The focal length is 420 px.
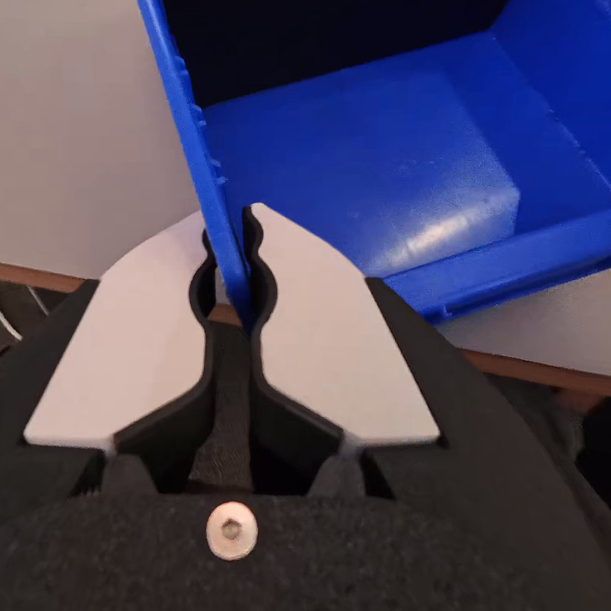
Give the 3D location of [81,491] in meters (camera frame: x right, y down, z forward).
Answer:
(-0.032, 0.025, 0.058)

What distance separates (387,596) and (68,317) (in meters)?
0.07

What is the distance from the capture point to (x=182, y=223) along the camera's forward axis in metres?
0.11

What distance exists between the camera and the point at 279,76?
212mm

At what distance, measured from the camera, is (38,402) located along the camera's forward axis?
6.5 centimetres

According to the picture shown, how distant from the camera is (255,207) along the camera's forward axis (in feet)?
0.39

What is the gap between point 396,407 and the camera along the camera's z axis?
7.4 centimetres

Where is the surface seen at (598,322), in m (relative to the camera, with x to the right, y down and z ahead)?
(0.136, 0.004, 0.228)

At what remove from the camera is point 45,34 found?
24.7 cm

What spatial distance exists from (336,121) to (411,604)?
0.21m

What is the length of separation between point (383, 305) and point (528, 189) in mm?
170

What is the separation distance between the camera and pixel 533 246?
0.486 feet

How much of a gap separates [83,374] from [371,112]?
20.8 centimetres

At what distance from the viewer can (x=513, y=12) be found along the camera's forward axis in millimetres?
228

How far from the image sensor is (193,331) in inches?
3.16

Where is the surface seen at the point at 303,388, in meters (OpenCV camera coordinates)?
(-0.001, 0.013, 0.074)
